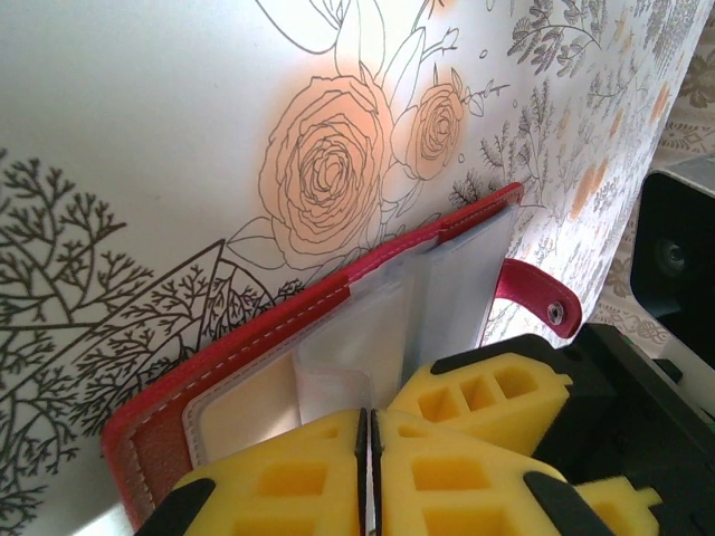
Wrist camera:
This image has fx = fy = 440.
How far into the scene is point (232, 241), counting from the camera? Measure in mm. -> 79 millimeters
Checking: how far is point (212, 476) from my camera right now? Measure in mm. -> 63 millimeters
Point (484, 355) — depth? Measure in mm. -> 134 millimeters
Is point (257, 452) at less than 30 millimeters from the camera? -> no
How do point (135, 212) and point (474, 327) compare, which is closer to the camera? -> point (135, 212)
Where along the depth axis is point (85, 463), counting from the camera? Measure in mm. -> 71 millimeters
